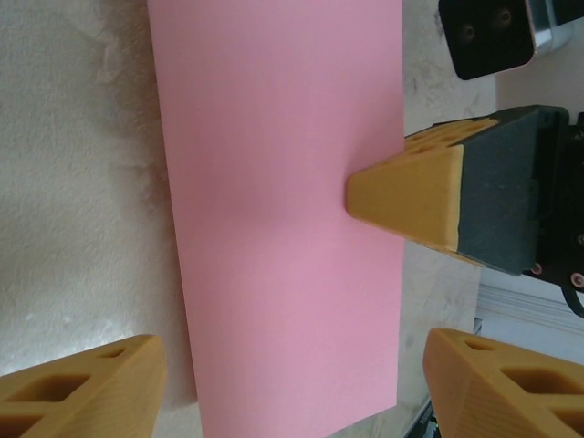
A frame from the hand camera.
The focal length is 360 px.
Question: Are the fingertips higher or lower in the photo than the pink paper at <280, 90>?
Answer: lower

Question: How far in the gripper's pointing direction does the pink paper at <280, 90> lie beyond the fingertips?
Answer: roughly 5.1 centimeters

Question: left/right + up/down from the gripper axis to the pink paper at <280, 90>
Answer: left: 0.4 centimeters, up: 5.8 centimeters

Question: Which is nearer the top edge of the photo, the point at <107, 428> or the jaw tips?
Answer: the jaw tips

